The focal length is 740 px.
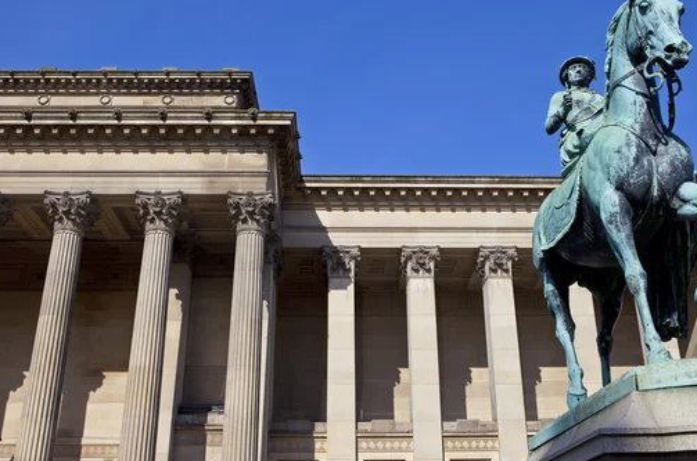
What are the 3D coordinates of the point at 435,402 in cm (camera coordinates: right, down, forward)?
(317, 624, 2693)

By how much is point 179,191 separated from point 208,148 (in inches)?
74.5

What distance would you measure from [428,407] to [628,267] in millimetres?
21683

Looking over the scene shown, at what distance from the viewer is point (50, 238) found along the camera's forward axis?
30.3 meters

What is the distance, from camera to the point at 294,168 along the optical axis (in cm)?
2876

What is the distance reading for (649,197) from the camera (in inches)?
240

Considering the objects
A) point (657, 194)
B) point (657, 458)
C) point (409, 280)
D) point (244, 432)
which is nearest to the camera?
point (657, 458)

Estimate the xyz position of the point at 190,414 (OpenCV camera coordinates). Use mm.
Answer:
(-5648, 6593, 26600)

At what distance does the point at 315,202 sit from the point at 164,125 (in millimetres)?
7041

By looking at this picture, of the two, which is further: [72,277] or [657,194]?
[72,277]

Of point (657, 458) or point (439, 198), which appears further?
point (439, 198)

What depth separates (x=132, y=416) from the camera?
22.4 metres

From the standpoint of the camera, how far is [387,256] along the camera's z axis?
30177 mm

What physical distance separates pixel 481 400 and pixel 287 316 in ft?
29.9

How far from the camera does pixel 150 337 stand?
76.7 ft

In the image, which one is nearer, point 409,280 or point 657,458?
point 657,458

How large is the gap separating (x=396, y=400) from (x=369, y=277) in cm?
535

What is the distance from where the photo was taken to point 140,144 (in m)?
26.2

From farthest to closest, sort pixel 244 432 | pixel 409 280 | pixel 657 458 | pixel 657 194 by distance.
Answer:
pixel 409 280, pixel 244 432, pixel 657 194, pixel 657 458

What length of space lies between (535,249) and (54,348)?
19.7 metres

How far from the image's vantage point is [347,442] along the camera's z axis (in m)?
26.2

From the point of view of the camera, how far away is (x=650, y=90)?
6.46m

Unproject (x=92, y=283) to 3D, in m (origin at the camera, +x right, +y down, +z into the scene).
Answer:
(-10.80, 2.22, 31.36)
